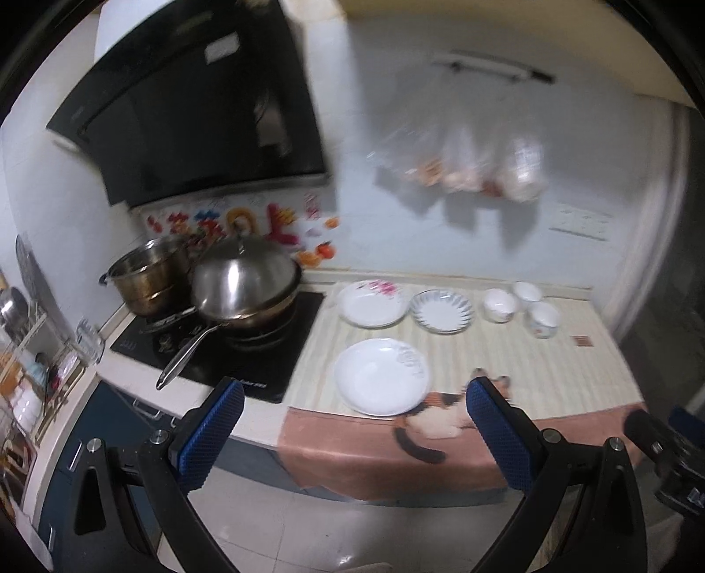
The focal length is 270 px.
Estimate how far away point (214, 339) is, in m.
0.72
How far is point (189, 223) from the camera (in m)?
0.88
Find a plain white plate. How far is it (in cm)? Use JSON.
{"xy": [381, 377], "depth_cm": 61.7}
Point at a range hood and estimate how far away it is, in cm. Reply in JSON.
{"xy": [190, 102], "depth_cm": 50.1}
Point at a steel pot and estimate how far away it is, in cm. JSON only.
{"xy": [141, 273], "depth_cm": 59.8}
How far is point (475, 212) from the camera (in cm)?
76.1
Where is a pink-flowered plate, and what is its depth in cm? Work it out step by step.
Location: (372, 303)
Edge pixels: (338, 306), (408, 302)
Span in pixels = sqrt((408 - 338)^2 + (306 - 302)^2) = 70 px
Actual span ≈ 22.1 cm
Distance = focal length * actual span / span in pixels = 270 * 22.1 / 70 = 85.2 cm
